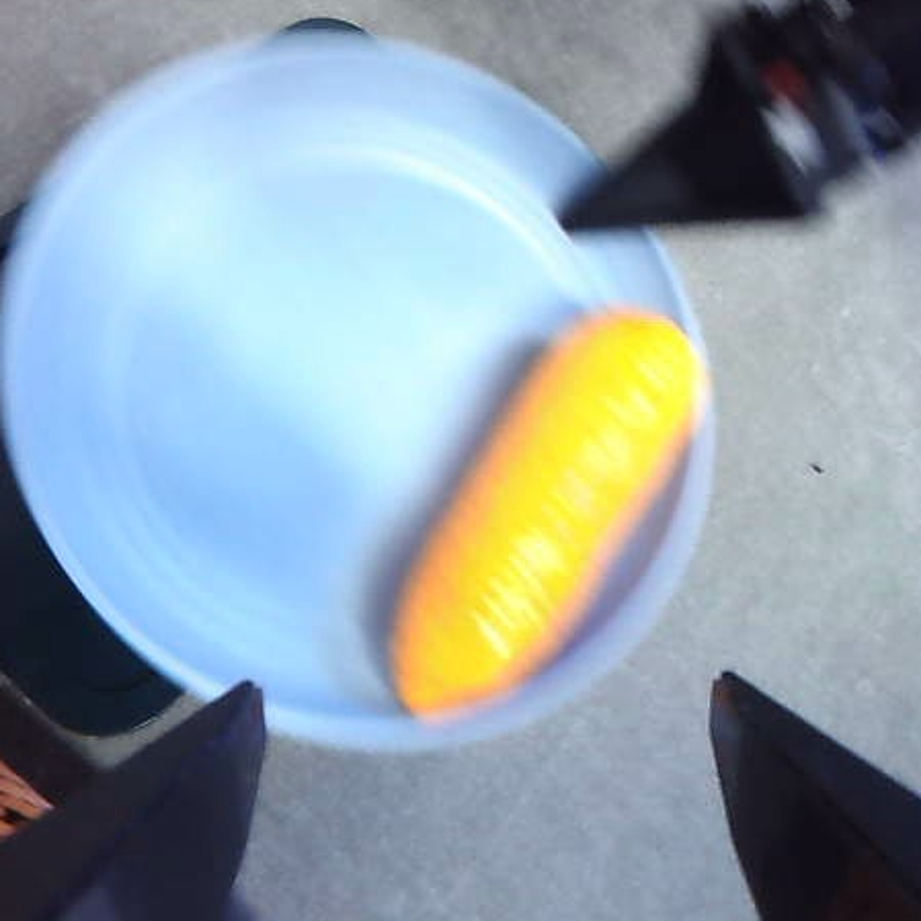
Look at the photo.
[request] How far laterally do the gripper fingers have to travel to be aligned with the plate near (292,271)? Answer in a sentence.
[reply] The left-right offset of the plate with respect to the end effector is 6.1 centimetres to the left.
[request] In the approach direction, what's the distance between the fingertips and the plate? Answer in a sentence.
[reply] The forward distance from the fingertips along the tool axis to the plate is 17.9 centimetres.
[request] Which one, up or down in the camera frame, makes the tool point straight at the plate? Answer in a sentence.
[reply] In the camera picture, the jaws need to travel toward the plate by going up.
